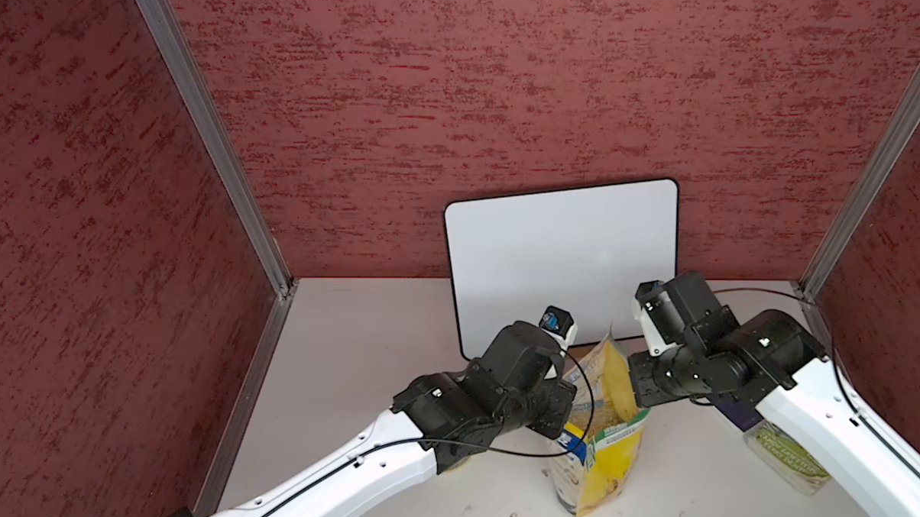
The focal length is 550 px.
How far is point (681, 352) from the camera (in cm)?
59.3
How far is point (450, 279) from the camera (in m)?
0.967
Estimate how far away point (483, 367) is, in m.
0.550
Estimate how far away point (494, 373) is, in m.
0.541
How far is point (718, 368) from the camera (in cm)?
50.0
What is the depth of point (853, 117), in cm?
97.2
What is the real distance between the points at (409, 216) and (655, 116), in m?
0.513
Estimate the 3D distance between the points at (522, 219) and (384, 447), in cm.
54.4
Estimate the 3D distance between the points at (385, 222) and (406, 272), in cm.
13.3
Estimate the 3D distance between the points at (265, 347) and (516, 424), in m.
0.798
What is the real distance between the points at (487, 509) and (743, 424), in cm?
47.5
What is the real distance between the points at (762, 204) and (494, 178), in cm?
54.3
